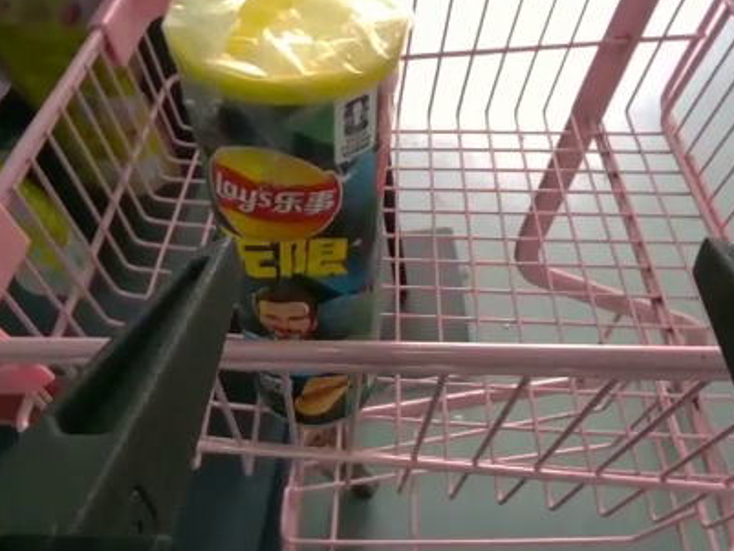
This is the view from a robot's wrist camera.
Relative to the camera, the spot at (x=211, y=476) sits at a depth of 765 millimetres.
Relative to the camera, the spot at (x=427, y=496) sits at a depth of 842 millimetres.
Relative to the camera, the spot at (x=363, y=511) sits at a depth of 844 millimetres.
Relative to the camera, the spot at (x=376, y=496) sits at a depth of 857 millimetres.
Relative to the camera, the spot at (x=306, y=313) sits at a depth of 226 millimetres.
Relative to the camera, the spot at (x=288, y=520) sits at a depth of 731 millimetres.
